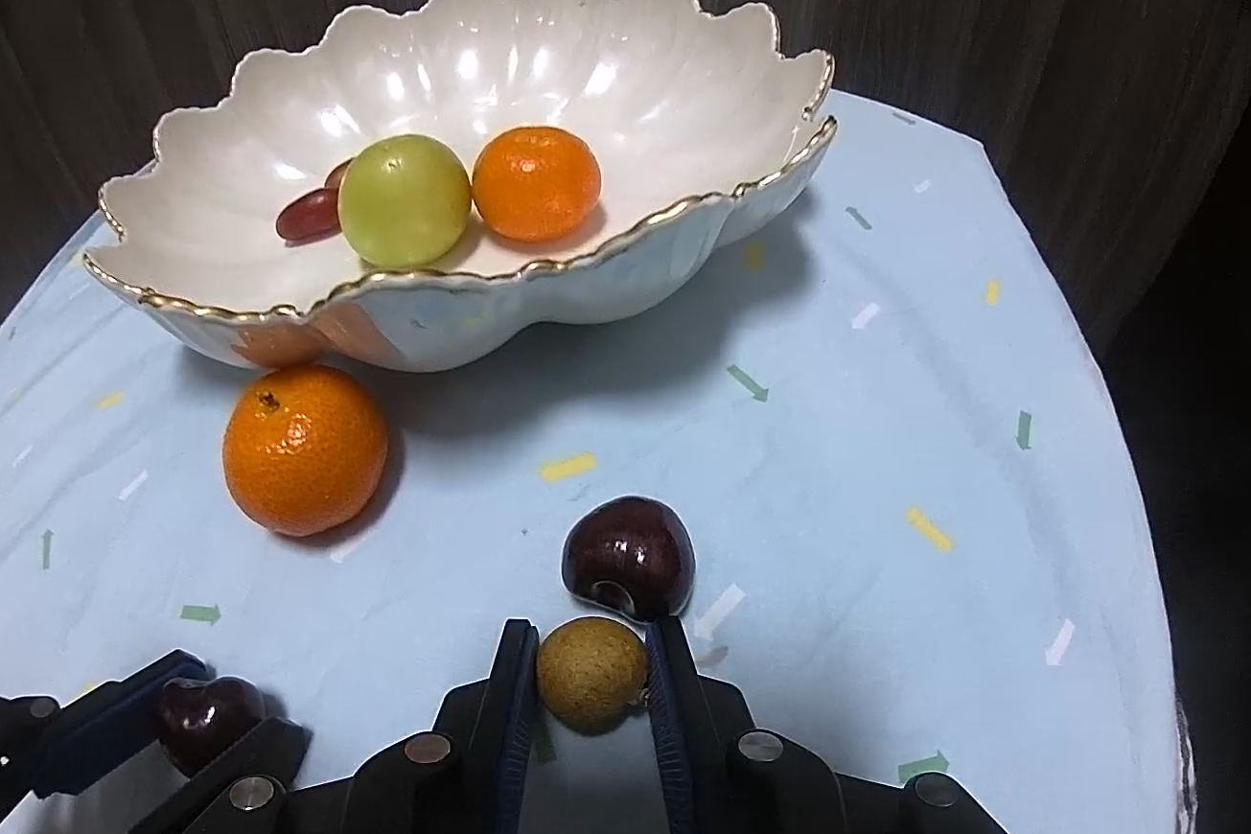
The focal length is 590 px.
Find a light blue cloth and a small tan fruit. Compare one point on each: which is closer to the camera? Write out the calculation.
Light blue cloth: at (915, 563), depth ≈ 13.5 cm
Small tan fruit: at (590, 670), depth ≈ 10.9 cm
Compare the depths: 10.9 < 13.5
Closer: small tan fruit
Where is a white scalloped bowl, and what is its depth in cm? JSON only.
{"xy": [690, 108], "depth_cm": 22.3}
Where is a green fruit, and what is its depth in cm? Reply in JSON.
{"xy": [403, 203], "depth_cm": 17.1}
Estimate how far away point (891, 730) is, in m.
0.115
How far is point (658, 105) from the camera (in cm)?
23.6
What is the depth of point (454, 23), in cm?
25.0
